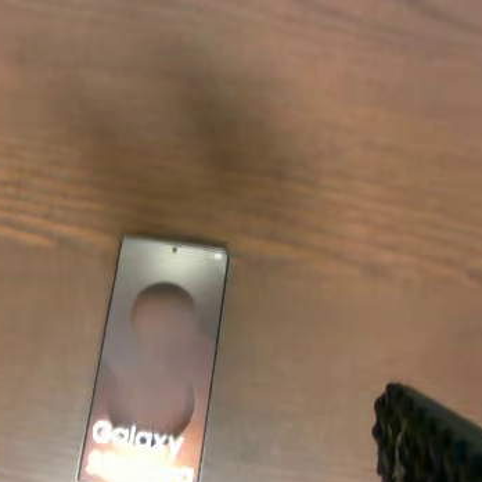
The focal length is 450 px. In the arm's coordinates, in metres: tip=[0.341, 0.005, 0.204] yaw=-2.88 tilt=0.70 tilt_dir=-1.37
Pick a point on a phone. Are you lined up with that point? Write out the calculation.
Phone: pixel (164, 345)
Going straight down, the gripper lands at: (167, 378)
Error right in the picture ≈ -0.003 m
Error up in the picture ≈ 0.021 m
Picture right, in the arm's axes = (cos(yaw), sin(yaw)) = (cos(-2.88), sin(-2.88)) = (-0.966, -0.259)
Picture up, in the arm's axes = (-sin(yaw), cos(yaw)) = (0.259, -0.966)
Move = error right × picture right + error up × picture up = -0.003 × (-0.966, -0.259) + 0.021 × (0.259, -0.966) = (0.008, -0.020) m
Target = tip + move = (0.341, 0.005) + (0.008, -0.020) = (0.349, -0.015) m
Length of the move = √(0.008² + (-0.020)²) = 0.022 m
Lined up (within 0.02 m)? 0.022 ≥ 0.02, so no
